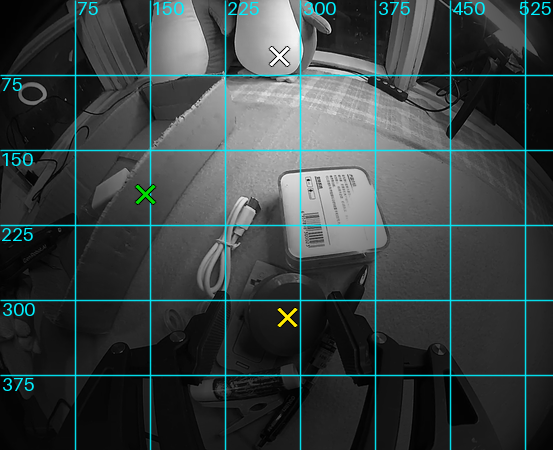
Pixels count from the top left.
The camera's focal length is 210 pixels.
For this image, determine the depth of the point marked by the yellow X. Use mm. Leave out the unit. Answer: 115
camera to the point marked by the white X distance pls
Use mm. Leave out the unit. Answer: 221
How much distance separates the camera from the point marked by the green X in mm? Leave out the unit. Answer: 131
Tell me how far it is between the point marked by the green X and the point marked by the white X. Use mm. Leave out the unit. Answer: 265
